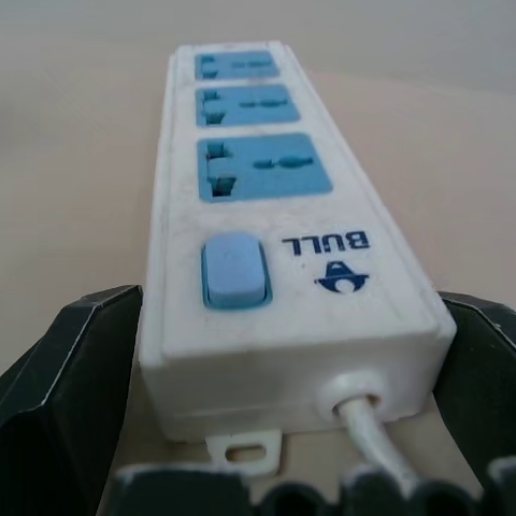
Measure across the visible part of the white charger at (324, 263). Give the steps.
Physical size ≈ 5.7 cm
Edge pixels: (150, 248), (424, 272)
Size in pixels = √((424 − 150)² + (272 − 248)²) = 275 px
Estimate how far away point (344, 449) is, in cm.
9.2
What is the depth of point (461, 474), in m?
0.092
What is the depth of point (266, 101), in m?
0.145
